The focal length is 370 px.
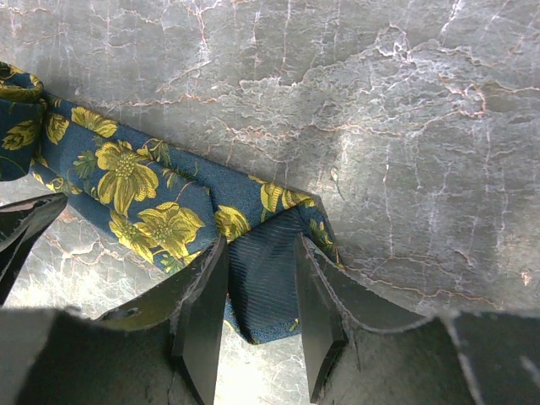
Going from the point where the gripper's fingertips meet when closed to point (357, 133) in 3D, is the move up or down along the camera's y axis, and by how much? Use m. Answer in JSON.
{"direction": "up", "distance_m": 0.044}

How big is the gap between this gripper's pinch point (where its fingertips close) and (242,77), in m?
0.07

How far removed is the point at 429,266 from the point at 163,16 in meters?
0.17

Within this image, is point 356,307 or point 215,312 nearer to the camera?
point 356,307

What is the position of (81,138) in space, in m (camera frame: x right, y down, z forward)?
(-0.106, -0.036, 0.203)

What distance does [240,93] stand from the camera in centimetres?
16.4

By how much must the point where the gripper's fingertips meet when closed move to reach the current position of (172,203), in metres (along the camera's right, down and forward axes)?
(-0.041, -0.017, 0.019)

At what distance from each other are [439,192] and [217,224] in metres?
0.09

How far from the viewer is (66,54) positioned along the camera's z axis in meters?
0.22

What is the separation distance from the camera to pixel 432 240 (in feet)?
0.43

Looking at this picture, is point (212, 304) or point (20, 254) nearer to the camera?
point (212, 304)

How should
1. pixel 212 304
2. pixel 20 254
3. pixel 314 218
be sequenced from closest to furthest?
pixel 212 304 → pixel 314 218 → pixel 20 254

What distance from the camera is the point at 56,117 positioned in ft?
0.71

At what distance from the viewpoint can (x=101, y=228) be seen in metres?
0.20

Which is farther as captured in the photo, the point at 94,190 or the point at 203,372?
the point at 94,190

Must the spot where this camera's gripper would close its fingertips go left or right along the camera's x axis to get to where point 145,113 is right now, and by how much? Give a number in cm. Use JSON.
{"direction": "left", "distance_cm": 6.2}

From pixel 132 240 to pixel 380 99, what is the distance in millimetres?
137

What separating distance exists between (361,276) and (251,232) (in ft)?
0.16

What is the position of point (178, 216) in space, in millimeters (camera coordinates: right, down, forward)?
(-42, 6, 166)

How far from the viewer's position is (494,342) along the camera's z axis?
0.105ft

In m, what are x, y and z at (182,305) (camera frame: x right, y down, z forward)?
(-0.019, 0.023, 0.080)

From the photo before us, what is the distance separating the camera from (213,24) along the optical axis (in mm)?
168

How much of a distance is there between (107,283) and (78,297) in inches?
1.22

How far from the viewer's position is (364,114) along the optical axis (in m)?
0.14

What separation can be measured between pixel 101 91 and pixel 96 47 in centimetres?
2.5

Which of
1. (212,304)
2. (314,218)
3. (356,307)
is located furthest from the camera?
(314,218)

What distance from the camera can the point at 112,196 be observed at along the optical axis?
186mm
